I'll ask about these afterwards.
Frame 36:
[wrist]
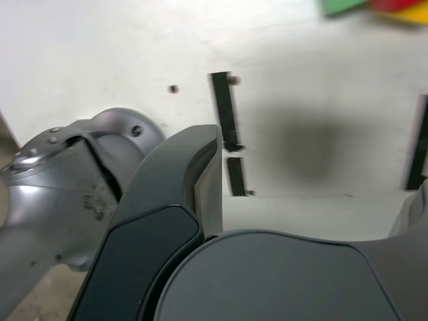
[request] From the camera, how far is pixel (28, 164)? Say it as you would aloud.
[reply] Two hundred five millimetres.
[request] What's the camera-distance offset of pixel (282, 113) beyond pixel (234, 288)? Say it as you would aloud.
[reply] One hundred ninety-seven millimetres.
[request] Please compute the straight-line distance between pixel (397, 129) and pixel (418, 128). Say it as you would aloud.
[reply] Sixteen millimetres.
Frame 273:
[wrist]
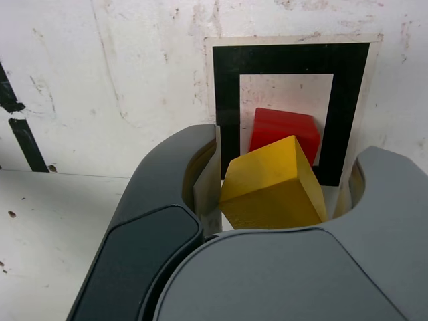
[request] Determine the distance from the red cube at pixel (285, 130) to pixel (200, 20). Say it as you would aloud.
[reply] Eighty-eight millimetres.
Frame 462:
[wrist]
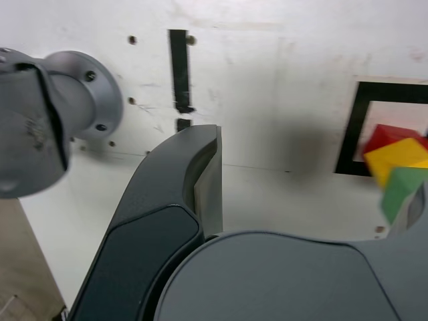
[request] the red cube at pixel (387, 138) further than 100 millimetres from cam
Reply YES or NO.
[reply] YES.
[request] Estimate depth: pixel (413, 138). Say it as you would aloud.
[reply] Two hundred forty-two millimetres.
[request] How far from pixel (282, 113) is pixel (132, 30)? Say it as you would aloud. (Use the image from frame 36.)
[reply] One hundred sixty-three millimetres.
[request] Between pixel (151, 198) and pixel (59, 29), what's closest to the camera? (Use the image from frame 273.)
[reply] Pixel (151, 198).
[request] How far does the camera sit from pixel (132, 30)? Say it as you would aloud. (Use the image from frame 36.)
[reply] Two hundred forty-three millimetres.
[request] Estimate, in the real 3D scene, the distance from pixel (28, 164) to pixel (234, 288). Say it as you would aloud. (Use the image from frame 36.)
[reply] Two hundred fourteen millimetres.
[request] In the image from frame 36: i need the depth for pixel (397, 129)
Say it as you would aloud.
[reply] Two hundred thirty-four millimetres.
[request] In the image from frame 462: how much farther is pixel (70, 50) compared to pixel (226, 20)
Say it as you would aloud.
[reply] Forty-three millimetres.
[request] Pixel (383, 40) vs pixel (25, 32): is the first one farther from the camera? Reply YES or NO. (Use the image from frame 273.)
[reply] NO.
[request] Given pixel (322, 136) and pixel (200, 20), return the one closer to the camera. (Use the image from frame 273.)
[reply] Pixel (200, 20).
